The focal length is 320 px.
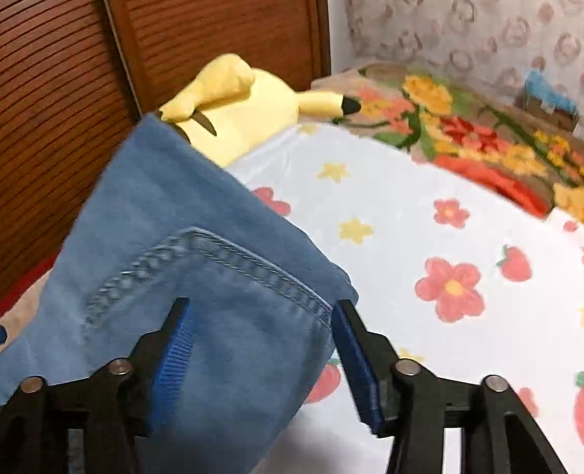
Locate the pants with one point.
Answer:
(240, 338)

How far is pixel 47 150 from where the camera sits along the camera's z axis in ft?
1.603

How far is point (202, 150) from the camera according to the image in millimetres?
484

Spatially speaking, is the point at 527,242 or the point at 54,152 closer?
the point at 527,242

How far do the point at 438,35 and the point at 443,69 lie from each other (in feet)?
0.675

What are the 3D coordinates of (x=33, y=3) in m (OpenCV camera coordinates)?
(-0.448, -0.418, 0.312)

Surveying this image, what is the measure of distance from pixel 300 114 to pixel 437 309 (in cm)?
51.5

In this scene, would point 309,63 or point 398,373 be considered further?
point 309,63

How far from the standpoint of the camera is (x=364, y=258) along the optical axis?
25.1 cm

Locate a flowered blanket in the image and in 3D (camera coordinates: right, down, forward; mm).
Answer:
(496, 144), at (622, -270, 800)

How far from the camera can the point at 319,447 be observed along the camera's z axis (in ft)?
0.538

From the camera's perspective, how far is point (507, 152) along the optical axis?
2.530 feet

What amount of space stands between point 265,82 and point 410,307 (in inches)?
19.93

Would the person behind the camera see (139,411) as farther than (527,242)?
No

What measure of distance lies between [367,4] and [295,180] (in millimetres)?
1803

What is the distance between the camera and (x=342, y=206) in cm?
29.0

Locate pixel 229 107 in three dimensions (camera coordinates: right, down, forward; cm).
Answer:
(-10.7, -22.6, 52.4)

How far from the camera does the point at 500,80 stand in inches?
52.06

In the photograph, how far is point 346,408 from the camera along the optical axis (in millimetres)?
180
